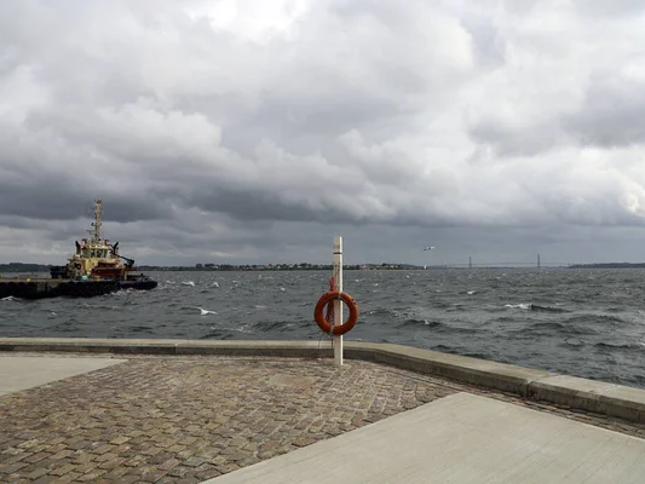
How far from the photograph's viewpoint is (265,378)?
6334 mm

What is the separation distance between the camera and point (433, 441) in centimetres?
411

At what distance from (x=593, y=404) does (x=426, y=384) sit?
1.84 meters

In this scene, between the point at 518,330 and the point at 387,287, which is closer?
the point at 518,330

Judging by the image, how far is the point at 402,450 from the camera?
3912 millimetres

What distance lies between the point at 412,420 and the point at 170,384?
10.0ft

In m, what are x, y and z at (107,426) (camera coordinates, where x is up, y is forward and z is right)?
(-1.69, 4.56, -1.97)

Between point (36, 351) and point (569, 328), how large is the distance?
20972mm

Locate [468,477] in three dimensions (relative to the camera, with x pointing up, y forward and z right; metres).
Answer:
(-1.64, 3.45, 1.02)

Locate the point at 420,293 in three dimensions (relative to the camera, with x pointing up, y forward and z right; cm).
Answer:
(-560, 5381, 1063)

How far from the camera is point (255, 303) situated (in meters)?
41.6

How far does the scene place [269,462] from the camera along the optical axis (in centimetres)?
372

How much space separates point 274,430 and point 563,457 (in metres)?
2.35

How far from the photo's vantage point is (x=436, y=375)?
6.54 metres

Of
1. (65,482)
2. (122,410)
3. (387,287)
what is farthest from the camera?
(387,287)

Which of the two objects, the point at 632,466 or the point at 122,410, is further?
the point at 122,410

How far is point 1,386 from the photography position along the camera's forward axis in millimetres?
6112

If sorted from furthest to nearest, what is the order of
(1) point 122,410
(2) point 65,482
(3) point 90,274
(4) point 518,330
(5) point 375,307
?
1. (3) point 90,274
2. (5) point 375,307
3. (4) point 518,330
4. (1) point 122,410
5. (2) point 65,482

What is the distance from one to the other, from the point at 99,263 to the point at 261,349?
2075 inches

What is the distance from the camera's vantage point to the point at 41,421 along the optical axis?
4.73 m

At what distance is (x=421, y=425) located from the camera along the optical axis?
4.49 metres

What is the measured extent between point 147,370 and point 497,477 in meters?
5.04

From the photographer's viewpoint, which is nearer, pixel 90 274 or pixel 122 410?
pixel 122 410
